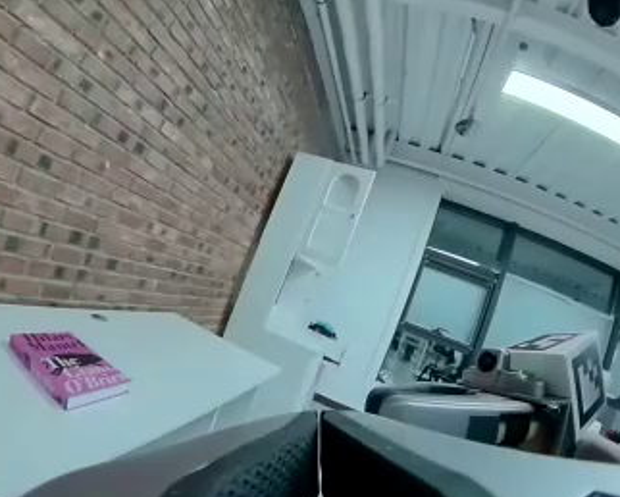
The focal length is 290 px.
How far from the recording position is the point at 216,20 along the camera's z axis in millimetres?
1042

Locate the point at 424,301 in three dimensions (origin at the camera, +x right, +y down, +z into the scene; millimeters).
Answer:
(1350, 614, 3239)

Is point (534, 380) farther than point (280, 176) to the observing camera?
No

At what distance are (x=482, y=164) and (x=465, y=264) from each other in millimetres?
1197

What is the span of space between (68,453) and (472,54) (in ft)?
9.104

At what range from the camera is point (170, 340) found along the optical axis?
1.008 meters

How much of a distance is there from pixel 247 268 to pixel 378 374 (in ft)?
6.410

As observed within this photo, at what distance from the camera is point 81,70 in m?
0.659

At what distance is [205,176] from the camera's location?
1.364 metres

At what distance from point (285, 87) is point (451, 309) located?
9.447ft

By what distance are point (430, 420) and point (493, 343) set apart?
362.3cm

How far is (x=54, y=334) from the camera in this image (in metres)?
0.564

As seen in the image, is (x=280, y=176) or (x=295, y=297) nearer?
(x=280, y=176)

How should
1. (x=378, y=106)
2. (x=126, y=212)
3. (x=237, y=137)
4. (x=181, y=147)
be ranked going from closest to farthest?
(x=126, y=212) → (x=181, y=147) → (x=237, y=137) → (x=378, y=106)

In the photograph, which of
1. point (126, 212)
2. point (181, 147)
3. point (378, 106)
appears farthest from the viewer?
point (378, 106)

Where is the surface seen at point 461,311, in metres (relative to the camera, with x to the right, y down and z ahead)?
(1.782, 0.720, 3.130)

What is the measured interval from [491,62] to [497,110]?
0.542 meters

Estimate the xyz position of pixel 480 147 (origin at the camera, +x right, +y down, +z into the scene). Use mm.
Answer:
(1777, -1092, 2740)

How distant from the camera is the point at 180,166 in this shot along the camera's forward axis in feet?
3.898

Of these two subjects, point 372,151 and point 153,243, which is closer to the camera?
point 153,243

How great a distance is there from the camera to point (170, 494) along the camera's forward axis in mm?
52

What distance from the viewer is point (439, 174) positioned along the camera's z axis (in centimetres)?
313.2

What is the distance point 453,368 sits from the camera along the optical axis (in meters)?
2.943
